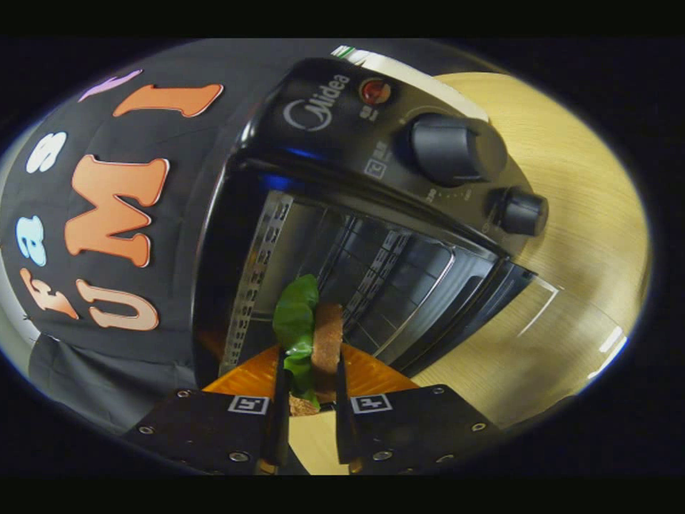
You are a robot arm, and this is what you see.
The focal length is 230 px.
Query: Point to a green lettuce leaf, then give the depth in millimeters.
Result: [295, 318], 123 mm
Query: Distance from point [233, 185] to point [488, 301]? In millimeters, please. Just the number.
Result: 187
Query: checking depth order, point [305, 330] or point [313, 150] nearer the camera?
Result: point [313, 150]
